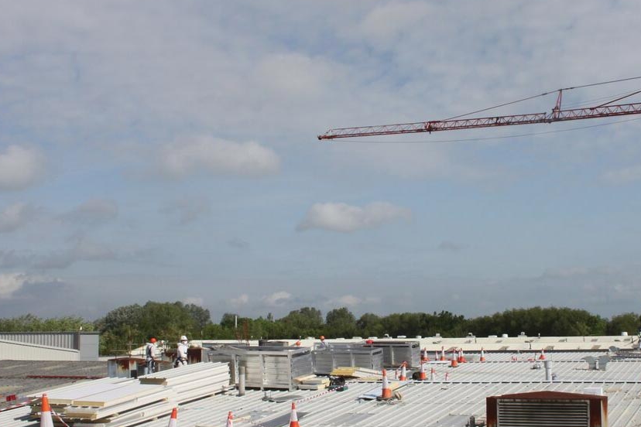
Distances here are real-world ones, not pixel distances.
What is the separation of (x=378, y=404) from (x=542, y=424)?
25.7ft

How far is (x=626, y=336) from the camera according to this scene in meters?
51.9

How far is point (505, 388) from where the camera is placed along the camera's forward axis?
2576cm

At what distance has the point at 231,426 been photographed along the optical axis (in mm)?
17424

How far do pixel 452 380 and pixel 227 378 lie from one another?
7.54 m

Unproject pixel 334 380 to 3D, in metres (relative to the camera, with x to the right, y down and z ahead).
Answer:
(0.41, 5.17, 27.28)

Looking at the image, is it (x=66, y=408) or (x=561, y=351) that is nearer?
(x=66, y=408)

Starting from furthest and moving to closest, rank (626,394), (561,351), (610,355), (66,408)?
(561,351) > (610,355) > (626,394) > (66,408)

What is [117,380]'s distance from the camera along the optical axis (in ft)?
77.3

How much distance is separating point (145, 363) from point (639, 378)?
15384 mm

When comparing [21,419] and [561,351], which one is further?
[561,351]

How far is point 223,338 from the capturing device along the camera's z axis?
75.1 meters

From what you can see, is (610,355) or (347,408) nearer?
(347,408)

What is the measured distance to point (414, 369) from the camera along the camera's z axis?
108 ft

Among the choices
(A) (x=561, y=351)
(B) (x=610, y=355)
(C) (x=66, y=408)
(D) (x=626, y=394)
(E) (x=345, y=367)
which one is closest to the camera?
(C) (x=66, y=408)

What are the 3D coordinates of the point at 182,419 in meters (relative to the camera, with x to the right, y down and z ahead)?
(-3.43, 5.10, 21.86)

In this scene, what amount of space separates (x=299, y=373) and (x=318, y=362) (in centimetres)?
233

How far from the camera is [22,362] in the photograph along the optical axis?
43756mm

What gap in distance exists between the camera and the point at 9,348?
4703cm

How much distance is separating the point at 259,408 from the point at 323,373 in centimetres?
658

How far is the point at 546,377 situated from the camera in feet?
88.1

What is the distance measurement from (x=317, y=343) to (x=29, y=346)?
15.9 m

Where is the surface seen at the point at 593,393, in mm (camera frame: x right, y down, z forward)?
(5082, 3343, 16544)
